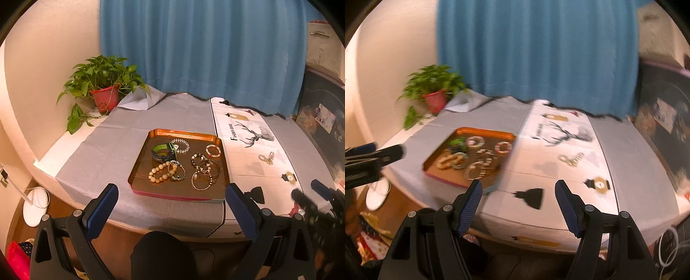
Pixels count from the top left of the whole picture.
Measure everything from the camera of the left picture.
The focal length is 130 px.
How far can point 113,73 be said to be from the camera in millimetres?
527

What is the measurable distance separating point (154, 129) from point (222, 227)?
0.380 meters

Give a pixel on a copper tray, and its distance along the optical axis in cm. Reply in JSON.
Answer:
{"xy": [138, 172], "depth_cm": 34.8}

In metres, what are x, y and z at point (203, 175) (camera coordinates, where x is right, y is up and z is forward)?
(0.086, -0.078, 0.344)

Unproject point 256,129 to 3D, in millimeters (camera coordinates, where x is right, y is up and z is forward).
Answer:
(404, 78, 533)

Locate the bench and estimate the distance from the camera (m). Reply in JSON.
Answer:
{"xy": [112, 151], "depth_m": 0.410}

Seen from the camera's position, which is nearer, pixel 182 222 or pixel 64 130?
pixel 182 222

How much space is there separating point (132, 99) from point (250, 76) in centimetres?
65.4

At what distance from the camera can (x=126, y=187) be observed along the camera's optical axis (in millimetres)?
310

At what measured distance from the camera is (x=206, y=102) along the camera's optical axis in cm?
73.6

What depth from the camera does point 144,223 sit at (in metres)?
0.299

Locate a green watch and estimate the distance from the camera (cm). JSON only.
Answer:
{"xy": [164, 150], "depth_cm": 38.6}

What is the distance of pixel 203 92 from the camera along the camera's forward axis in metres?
0.694

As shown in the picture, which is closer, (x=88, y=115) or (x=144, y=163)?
(x=144, y=163)

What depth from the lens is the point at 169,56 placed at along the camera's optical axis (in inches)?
22.91

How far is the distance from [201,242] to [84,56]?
4.000 ft

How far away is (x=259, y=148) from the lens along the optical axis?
43.0cm

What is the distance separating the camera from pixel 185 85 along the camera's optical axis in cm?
74.1

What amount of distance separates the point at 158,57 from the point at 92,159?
24.47 inches

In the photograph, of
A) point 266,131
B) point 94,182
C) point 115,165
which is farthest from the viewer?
point 266,131
